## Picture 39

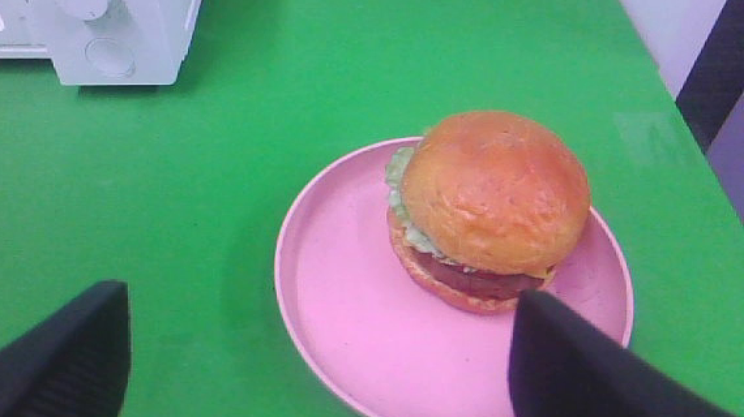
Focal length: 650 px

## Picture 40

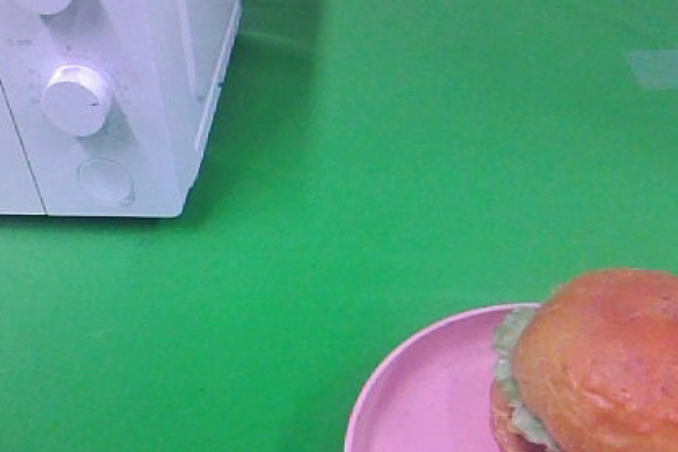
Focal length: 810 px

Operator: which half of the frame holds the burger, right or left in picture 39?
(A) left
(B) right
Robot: B
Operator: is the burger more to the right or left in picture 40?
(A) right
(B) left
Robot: A
